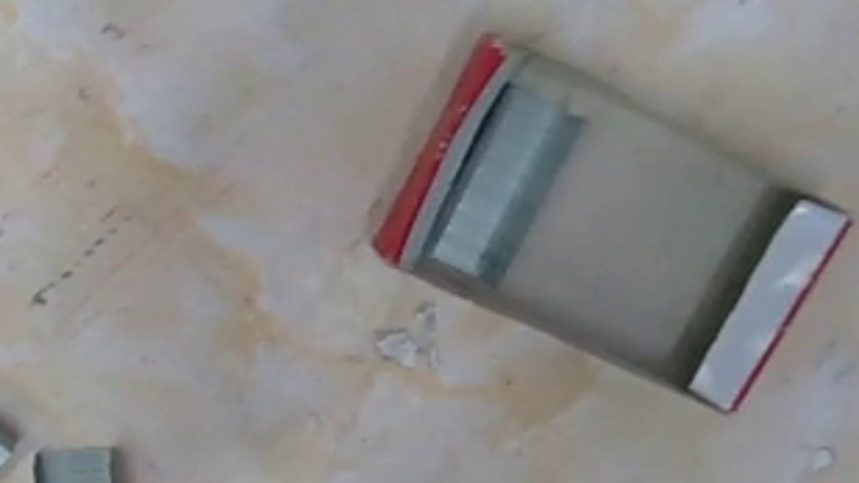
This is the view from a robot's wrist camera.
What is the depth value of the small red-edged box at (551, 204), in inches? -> approximately 7.0 in
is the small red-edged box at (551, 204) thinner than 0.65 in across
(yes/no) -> no
